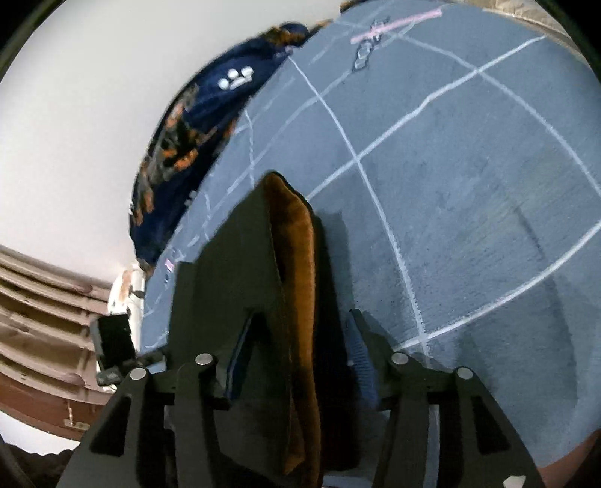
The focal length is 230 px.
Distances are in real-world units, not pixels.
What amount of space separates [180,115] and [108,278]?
46.17 inches

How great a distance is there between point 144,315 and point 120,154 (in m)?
0.572

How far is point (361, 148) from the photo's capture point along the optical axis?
0.492 feet

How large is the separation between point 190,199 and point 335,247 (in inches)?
18.73

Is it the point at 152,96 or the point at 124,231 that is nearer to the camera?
the point at 152,96

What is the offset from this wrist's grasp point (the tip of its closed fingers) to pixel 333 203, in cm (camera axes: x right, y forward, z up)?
(2.2, 3.0, 7.2)

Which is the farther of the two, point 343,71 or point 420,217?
point 343,71

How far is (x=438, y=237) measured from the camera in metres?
0.101

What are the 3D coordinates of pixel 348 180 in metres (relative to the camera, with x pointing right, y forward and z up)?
(0.033, 0.153, 0.051)

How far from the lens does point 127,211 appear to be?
0.696 m

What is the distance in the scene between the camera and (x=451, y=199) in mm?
98

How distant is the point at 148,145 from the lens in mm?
520

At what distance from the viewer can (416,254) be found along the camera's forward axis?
10.8 centimetres

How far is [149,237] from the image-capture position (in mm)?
577

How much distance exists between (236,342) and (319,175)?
13.9 cm

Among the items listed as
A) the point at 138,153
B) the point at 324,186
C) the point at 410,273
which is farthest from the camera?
the point at 138,153

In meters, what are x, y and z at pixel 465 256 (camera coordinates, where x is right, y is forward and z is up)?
(0.077, 0.089, -0.001)

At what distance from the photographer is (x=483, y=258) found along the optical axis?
3.20 inches

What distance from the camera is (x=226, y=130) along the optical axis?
404mm

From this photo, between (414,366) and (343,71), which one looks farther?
(343,71)

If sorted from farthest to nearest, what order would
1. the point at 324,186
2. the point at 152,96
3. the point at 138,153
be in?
the point at 138,153, the point at 152,96, the point at 324,186

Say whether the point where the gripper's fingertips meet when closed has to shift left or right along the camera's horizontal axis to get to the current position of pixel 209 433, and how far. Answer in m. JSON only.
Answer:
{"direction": "left", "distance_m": 0.026}

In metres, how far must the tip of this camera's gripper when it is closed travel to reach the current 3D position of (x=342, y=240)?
0.054

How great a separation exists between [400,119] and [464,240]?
0.309 ft

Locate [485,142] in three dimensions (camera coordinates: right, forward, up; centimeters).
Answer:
(10.0, 8.4, 6.0)

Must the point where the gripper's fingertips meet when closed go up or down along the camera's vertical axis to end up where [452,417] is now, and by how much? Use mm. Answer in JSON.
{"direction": "down", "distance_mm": 18}

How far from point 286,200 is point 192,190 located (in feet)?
1.420
